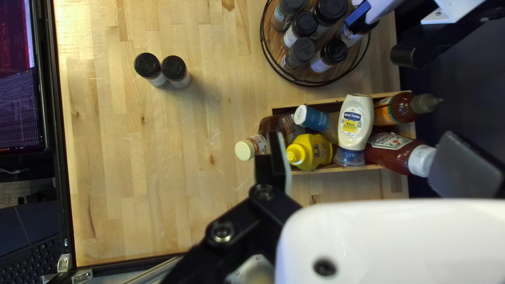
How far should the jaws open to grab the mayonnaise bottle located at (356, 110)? ~58 mm.
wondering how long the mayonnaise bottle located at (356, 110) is ~138 mm.
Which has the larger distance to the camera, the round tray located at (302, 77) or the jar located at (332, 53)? The round tray.
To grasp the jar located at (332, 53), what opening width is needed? ~40 mm.
